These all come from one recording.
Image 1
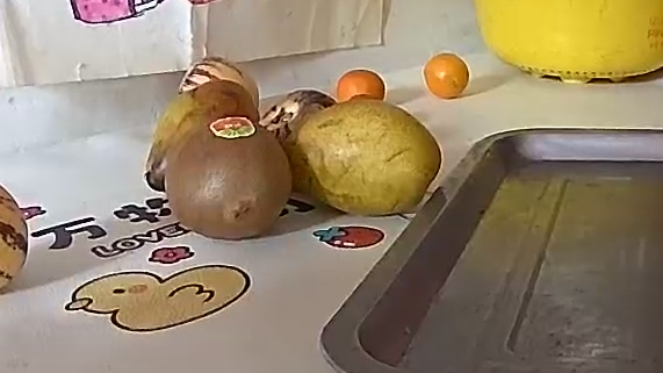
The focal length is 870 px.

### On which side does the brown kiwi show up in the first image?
left

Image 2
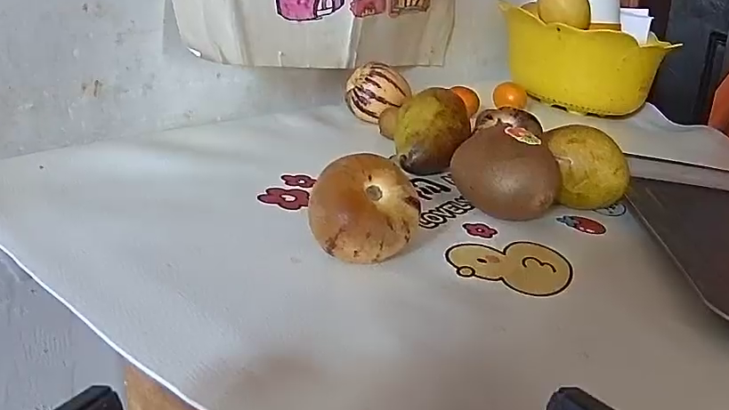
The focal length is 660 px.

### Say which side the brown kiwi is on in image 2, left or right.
right

